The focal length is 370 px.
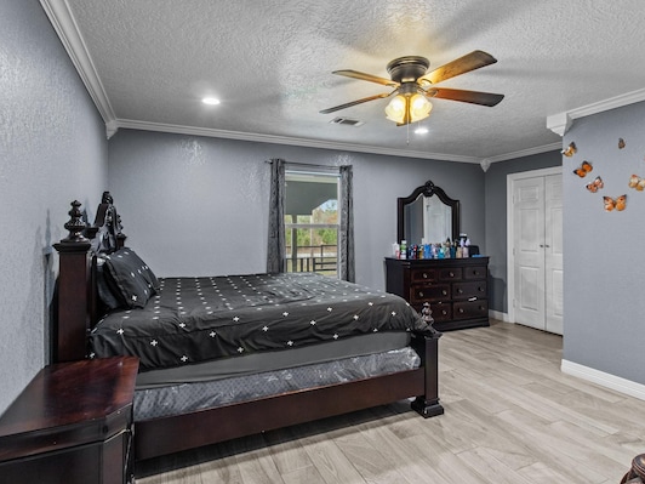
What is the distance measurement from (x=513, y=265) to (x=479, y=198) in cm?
114

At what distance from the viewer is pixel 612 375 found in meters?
3.24

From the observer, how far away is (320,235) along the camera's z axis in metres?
4.91

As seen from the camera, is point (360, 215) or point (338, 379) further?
point (360, 215)

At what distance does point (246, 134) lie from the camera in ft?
13.8

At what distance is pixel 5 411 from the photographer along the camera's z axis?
1.27 meters

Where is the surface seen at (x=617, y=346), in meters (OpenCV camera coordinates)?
(2.49, 0.88, 3.21)

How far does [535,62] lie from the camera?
2458mm

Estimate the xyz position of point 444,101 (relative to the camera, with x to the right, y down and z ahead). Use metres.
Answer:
(1.03, -1.19, 3.18)

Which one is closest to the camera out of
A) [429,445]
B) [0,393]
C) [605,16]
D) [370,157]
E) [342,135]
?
[0,393]

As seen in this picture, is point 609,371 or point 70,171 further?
point 609,371

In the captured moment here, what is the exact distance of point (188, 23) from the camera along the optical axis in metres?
2.00

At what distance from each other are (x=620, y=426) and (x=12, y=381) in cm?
347

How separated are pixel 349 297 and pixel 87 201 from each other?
6.67 feet

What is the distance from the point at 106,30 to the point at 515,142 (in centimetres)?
450

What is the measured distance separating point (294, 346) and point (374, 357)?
0.61 m

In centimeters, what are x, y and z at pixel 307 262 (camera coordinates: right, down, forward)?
(-20, 27, 487)

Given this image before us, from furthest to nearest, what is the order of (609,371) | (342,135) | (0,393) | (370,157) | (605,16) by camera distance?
1. (370,157)
2. (342,135)
3. (609,371)
4. (605,16)
5. (0,393)

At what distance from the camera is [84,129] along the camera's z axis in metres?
2.59

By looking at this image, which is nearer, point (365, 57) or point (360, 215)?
point (365, 57)

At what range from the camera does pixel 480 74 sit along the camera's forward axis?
2.62m

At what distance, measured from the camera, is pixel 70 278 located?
1805 mm

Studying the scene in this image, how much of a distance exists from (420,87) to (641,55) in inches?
54.7
